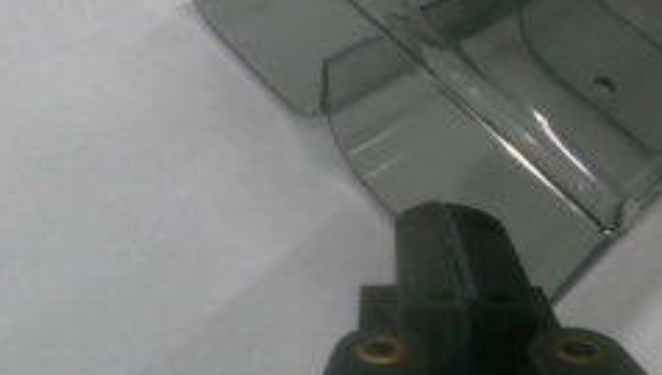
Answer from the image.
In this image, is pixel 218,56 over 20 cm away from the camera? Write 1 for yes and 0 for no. 0
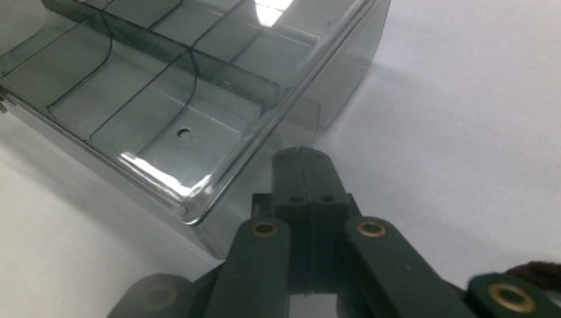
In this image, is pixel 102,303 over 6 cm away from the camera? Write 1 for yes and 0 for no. 1
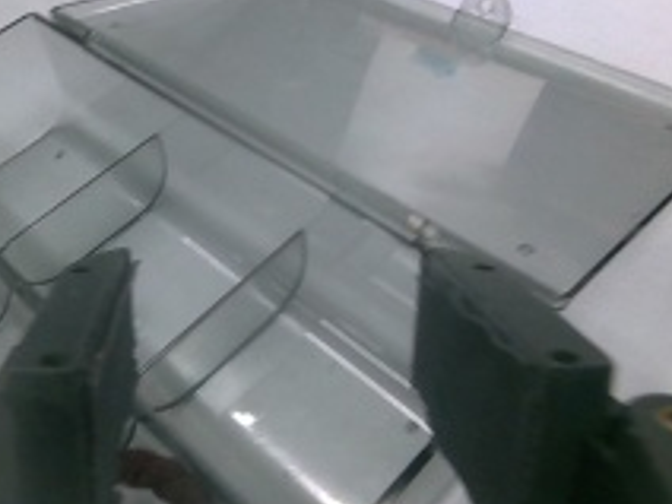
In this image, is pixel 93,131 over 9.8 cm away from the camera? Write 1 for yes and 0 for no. 1
